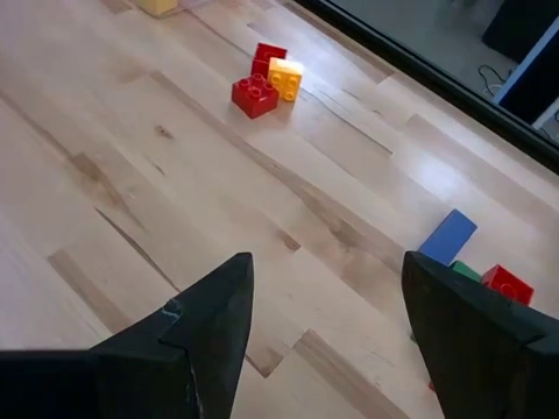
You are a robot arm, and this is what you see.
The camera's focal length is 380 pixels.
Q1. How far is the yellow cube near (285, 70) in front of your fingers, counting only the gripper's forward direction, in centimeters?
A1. Roughly 28.1 centimeters

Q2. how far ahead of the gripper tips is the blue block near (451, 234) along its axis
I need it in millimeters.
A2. Roughly 185 millimeters

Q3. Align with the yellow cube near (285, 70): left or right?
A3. Left

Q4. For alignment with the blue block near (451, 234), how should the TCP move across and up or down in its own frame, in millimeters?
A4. Right 111 millimeters; down 74 millimeters

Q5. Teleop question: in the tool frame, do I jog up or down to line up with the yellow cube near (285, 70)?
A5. Up

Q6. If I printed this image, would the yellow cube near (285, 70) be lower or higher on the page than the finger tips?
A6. Higher

